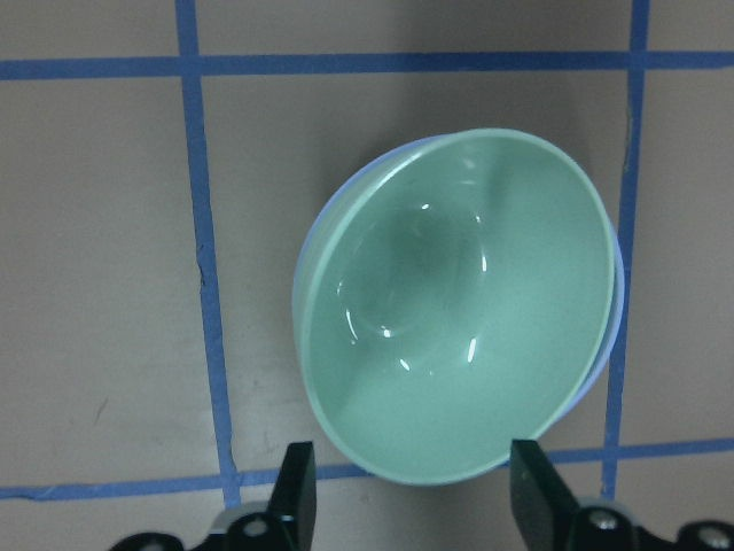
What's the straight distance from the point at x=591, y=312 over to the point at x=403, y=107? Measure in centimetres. About 15.6 cm
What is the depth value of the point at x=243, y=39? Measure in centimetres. About 30.2 cm
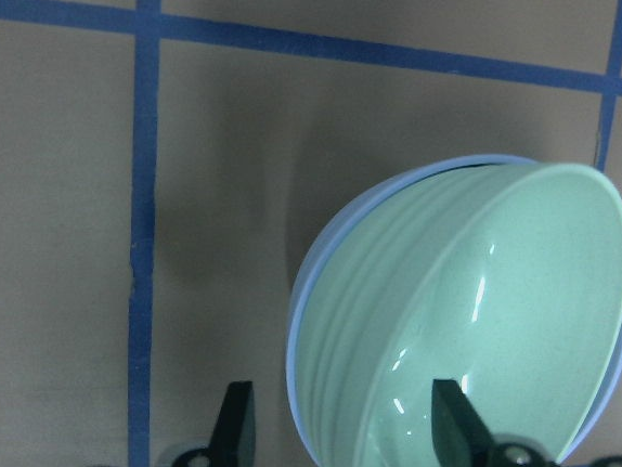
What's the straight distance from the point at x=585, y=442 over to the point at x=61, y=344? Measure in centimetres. About 31.8 cm
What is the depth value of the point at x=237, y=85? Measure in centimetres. About 22.1 cm
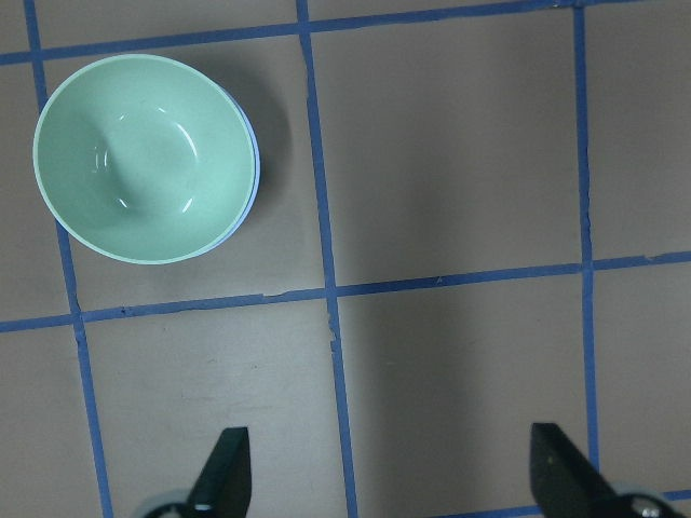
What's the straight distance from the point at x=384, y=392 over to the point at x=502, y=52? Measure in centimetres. About 33.2 cm
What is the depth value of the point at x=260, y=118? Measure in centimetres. About 45.4 cm
